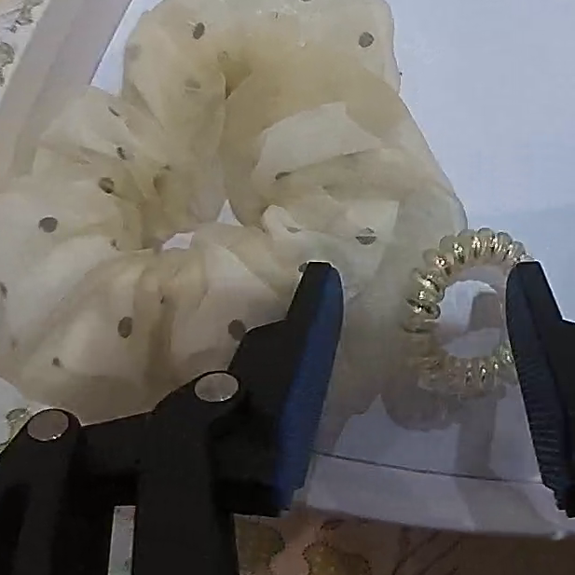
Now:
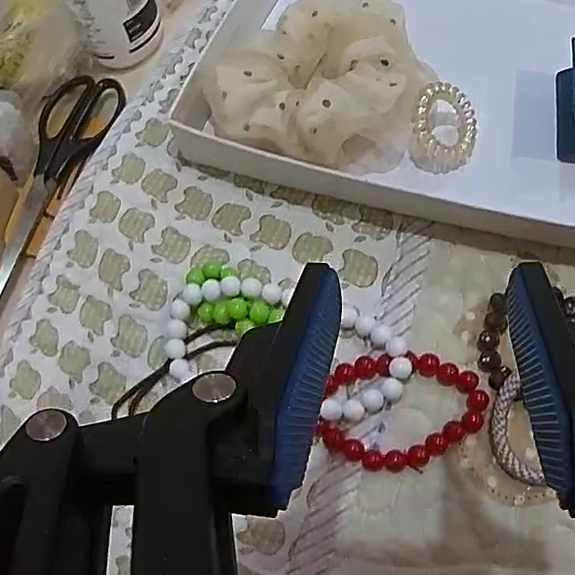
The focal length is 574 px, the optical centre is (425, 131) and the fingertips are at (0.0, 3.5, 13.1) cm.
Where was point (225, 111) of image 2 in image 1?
[11, 331]
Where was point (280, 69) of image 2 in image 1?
[121, 191]
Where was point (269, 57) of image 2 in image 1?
[101, 160]
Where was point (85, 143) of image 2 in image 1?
out of view
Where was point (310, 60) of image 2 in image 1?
[190, 155]
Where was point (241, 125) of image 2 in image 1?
[48, 359]
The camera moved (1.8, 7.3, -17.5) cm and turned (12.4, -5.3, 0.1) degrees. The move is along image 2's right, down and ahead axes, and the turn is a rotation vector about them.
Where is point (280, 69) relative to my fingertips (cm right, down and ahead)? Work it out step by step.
Match in image 1: (121, 191)
Lens distortion: large, but it mostly cancels out here
Corrected for the turn = (121, 191) rotated by (-12.4, 5.3, -0.1) degrees = (174, 316)
Parallax in y = 316 - 69 = 247 px
Pixels from centre = 316 - 131 = 185 px
Depth = (focal length * move down - pixels from centre * move ahead) / parallax = (574 * 7.3 - 185 * (-17.5)) / 247 = (4190.2 - (-3237.5)) / 247 = 7427.7 / 247 = 30.1 cm
Right of the camera: about -7.8 cm
Down from the camera: about -3.4 cm
Offset = (right, down, depth) - fingertips = (-7.8, -3.4, 30.1) - (0.0, 3.5, 13.1) = (-7.8, -6.9, 17.0) cm
Between the fingers? no
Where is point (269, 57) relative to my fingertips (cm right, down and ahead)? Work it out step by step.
Match in image 1: (101, 160)
Lens distortion: large, but it mostly cancels out here
Corrected for the turn = (101, 160) rotated by (-12.4, 5.3, -0.1) degrees = (158, 284)
Parallax in y = 284 - 57 = 227 px
Pixels from centre = 284 - 131 = 153 px
Depth = (focal length * move down - pixels from centre * move ahead) / parallax = (574 * 7.3 - 153 * (-17.5)) / 227 = (4190.2 - (-2677.5)) / 227 = 6867.7 / 227 = 30.3 cm
Right of the camera: about -8.5 cm
Down from the camera: about -4.1 cm
Offset = (right, down, depth) - fingertips = (-8.5, -4.1, 30.3) - (0.0, 3.5, 13.1) = (-8.5, -7.6, 17.2) cm
Between the fingers? no
